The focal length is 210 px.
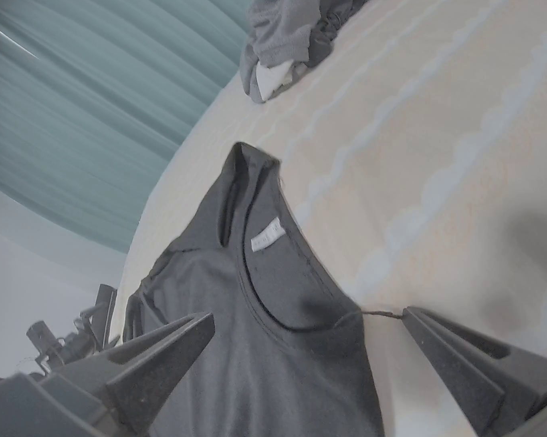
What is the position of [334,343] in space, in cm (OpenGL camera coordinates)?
(3.1, -6.7, -9.8)

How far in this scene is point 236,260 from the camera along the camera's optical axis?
19.4 cm

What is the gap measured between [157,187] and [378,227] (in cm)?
138.7

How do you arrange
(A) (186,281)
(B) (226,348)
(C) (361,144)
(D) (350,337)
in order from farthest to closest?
1. (A) (186,281)
2. (B) (226,348)
3. (C) (361,144)
4. (D) (350,337)

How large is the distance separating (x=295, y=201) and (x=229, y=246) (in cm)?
9.1

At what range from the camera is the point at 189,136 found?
1145mm

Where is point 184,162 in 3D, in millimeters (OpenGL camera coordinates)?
(-332, 203, -737)

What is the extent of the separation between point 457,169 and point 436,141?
0.024 metres

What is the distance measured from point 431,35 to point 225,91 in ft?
3.186

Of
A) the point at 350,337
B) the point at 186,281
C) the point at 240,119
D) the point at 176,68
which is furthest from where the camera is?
the point at 176,68

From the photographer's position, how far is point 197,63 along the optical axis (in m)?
1.187

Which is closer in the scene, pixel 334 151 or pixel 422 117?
pixel 422 117

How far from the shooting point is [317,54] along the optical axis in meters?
0.253

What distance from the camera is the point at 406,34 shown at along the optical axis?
0.147 m

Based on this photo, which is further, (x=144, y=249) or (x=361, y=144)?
(x=144, y=249)

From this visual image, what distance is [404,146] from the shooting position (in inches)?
4.36

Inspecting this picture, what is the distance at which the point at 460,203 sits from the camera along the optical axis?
75 millimetres

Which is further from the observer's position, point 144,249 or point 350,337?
point 144,249

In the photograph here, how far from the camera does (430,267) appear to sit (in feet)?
0.255

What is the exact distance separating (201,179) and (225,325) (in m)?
0.328

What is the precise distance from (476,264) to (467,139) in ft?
0.229

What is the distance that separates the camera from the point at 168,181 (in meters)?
0.910

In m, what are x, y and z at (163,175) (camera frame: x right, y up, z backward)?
(-0.724, 0.272, -1.278)
